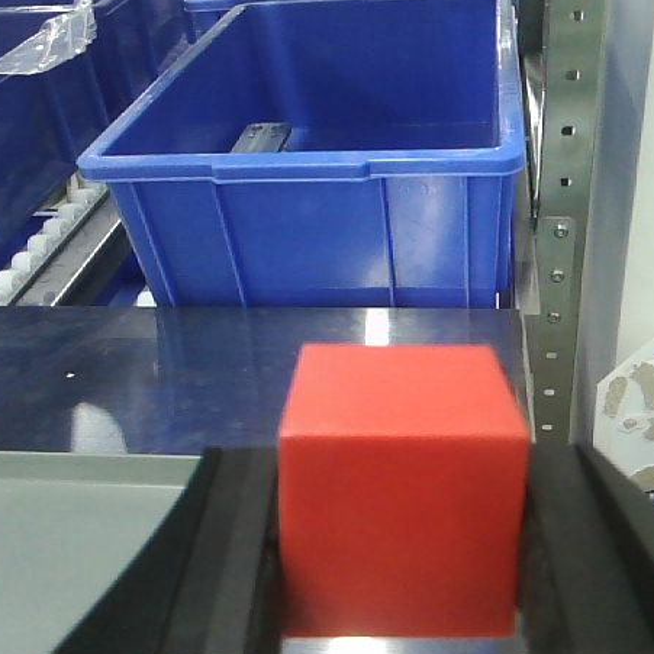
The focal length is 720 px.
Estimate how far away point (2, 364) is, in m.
0.557
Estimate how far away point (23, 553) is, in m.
0.381
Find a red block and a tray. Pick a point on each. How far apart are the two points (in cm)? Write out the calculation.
Red block: pixel (400, 485), depth ≈ 9.4 cm
Tray: pixel (51, 550), depth ≈ 38.2 cm
Offset in the image plane ≈ 20.9 cm
Depth offset = 38.2 - 9.4 = 28.8 cm
Straight-line distance = √(offset in the image plane² + depth offset²) = √(20.9² + 28.8²) = 35.6 cm
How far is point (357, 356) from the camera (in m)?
0.108
